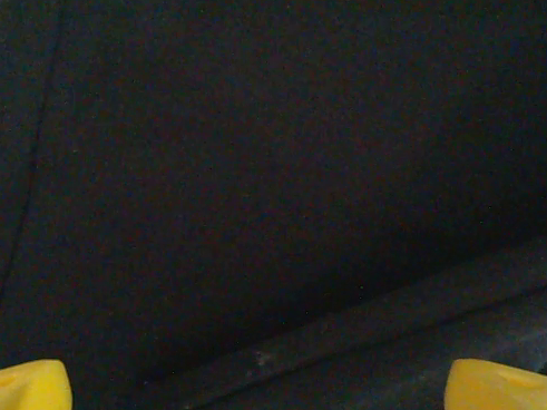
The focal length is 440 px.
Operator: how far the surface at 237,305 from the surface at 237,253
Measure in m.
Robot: Somewhere around 0.018 m.
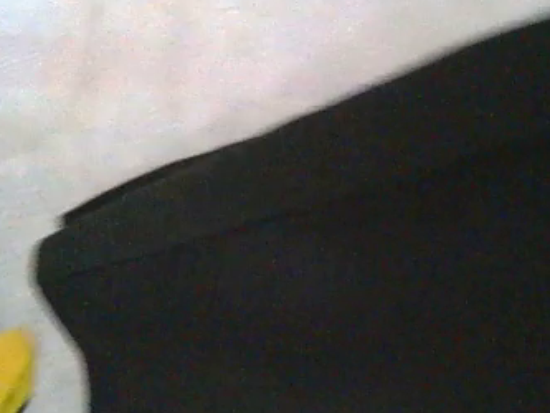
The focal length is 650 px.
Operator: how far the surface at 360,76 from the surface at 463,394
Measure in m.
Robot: Somewhere around 0.091 m.
